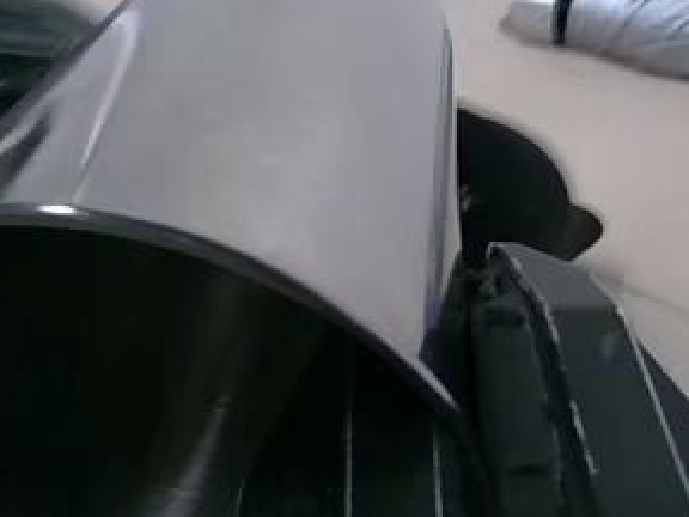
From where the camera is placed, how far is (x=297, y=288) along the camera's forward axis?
0.206 ft

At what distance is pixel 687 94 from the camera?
0.41m

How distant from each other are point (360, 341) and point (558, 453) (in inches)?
0.65

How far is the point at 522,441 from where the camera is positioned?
6.5 cm

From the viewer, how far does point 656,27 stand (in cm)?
41.8

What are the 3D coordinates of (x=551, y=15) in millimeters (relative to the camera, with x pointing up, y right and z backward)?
(118, 100, -449)

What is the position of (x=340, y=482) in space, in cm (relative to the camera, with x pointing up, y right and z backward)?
(-1.4, 0.0, -6.2)

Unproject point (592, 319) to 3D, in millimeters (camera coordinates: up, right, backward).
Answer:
(-5, 19, -74)

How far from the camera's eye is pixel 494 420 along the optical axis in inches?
2.62

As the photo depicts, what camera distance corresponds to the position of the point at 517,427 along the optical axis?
66 mm

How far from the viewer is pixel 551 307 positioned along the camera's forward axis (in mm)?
75

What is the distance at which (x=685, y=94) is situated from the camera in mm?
415

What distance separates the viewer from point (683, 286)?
0.940ft
